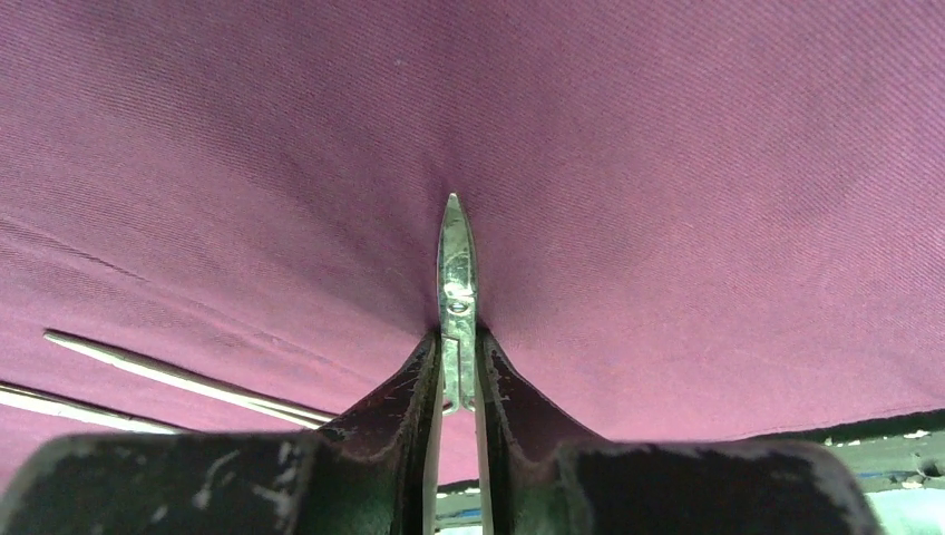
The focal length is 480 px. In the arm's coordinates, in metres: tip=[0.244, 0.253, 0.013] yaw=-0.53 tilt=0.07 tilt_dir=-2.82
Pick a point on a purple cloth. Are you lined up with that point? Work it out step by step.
Purple cloth: pixel (683, 147)
Spot straight below the gripper: (459, 337)
Error right in the image ≈ 0.041 m
Error up in the image ≈ 0.077 m
Image right, in the arm's axes = (cos(yaw), sin(yaw)) = (cos(-0.53), sin(-0.53)) = (0.863, -0.506)
Image up, in the arm's axes = (-sin(yaw), cos(yaw)) = (0.506, 0.863)
Move = error right × image right + error up × image up = 0.041 × (0.863, -0.506) + 0.077 × (0.506, 0.863) = (0.074, 0.046) m
Goal = tip + move = (0.244, 0.253) + (0.074, 0.046) = (0.318, 0.299) m
Distance to move = √(0.074² + 0.046²) = 0.087 m
Lined up (within 0.02 m)? 0.087 ≥ 0.02, so no
